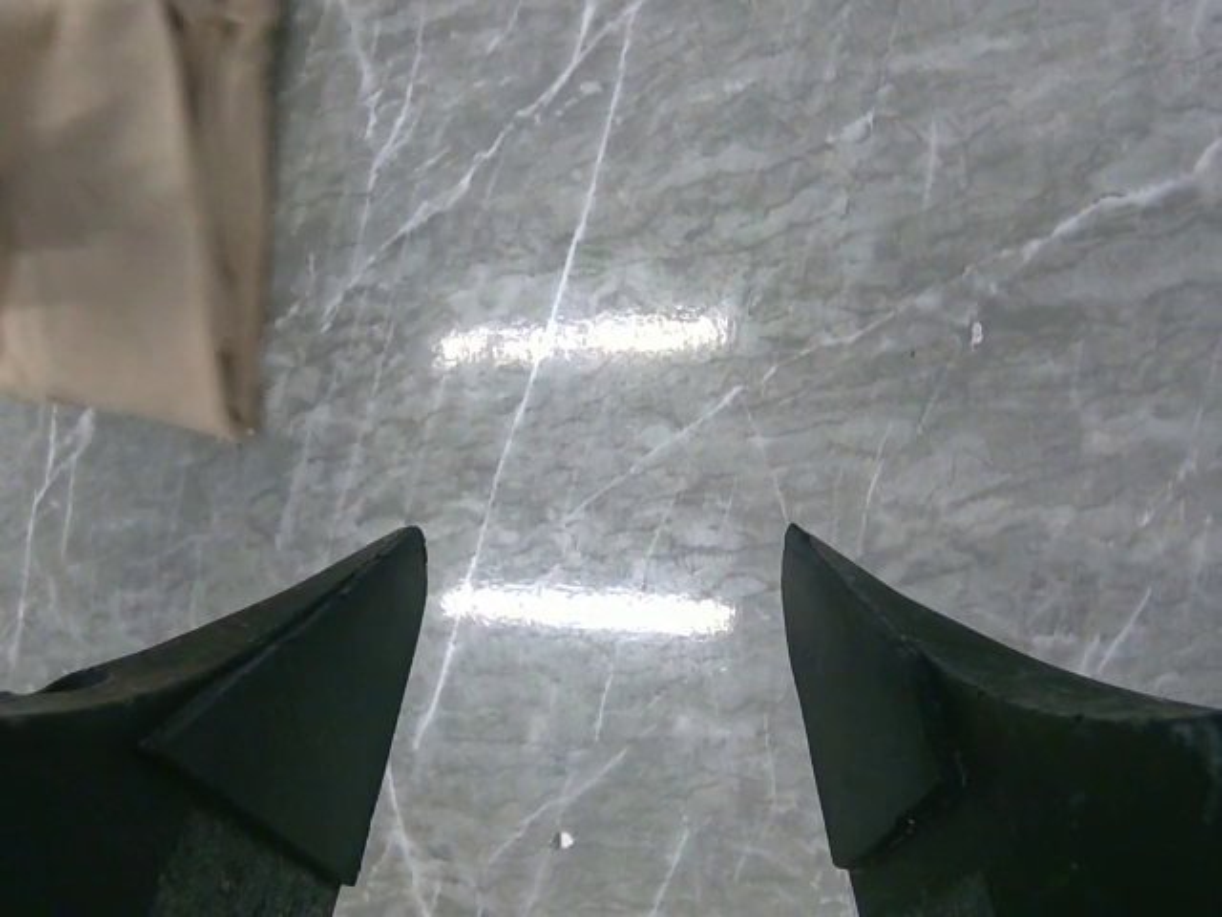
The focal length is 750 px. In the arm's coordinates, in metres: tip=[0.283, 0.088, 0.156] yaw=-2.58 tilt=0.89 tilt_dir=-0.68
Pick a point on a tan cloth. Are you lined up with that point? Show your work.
Tan cloth: at (134, 100)
Spot straight below the gripper: (758, 486)
Offset right in the picture ≈ -0.303 m
Offset up in the picture ≈ 0.181 m
Picture right, in the arm's axes = (cos(yaw), sin(yaw)) = (cos(-2.58), sin(-2.58)) = (-0.846, -0.533)
Picture up, in the arm's axes = (-sin(yaw), cos(yaw)) = (0.533, -0.846)
Move = offset right × picture right + offset up × picture up = -0.303 × (-0.846, -0.533) + 0.181 × (0.533, -0.846) = (0.353, 0.008) m
Goal = tip + move = (0.283, 0.088) + (0.353, 0.008) = (0.636, 0.096) m
Distance to move = √(0.353² + 0.008²) = 0.353 m
Lined up (within 0.02 m)? 0.353 ≥ 0.02, so no
